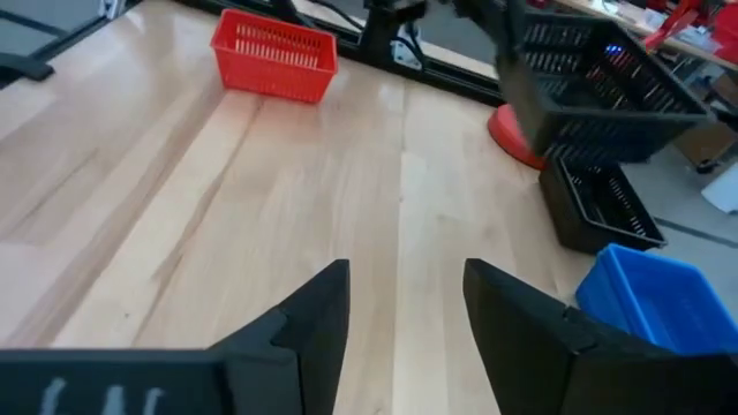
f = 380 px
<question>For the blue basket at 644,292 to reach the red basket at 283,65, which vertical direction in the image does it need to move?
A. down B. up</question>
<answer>B</answer>
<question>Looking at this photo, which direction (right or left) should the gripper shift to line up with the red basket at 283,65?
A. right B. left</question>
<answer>B</answer>
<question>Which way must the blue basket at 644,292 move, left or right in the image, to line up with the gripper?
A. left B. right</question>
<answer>A</answer>
